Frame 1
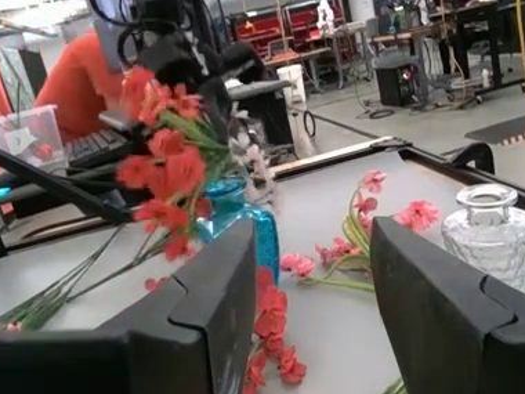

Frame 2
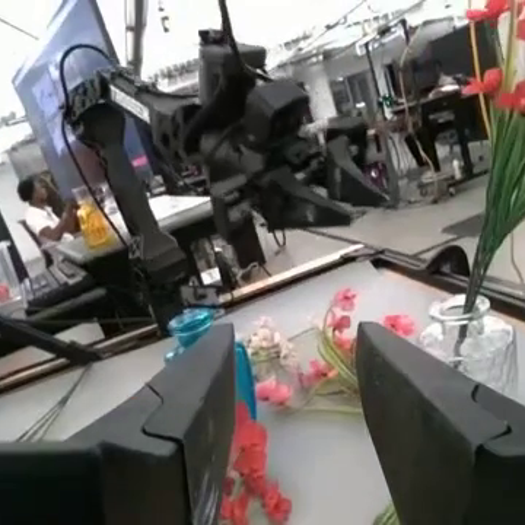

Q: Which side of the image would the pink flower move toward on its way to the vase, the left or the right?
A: right
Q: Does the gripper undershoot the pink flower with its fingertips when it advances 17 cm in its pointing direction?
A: yes
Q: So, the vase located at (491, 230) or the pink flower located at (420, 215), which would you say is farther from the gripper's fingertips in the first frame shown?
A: the pink flower
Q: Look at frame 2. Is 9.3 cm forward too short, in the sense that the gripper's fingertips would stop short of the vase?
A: yes
